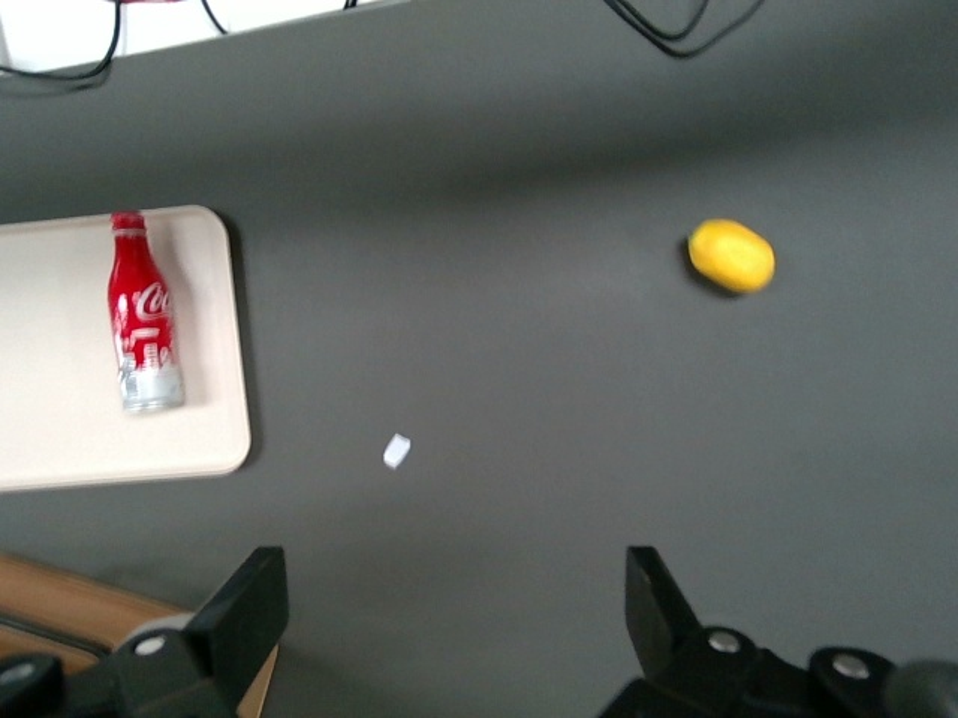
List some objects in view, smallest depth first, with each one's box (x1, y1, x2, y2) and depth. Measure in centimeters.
- yellow lemon: [689, 220, 775, 293]; 50.9 cm
- red coca-cola bottle: [108, 212, 184, 411]; 54.5 cm
- small white eraser: [383, 434, 412, 470]; 57.8 cm
- white tray: [0, 206, 250, 491]; 58.7 cm

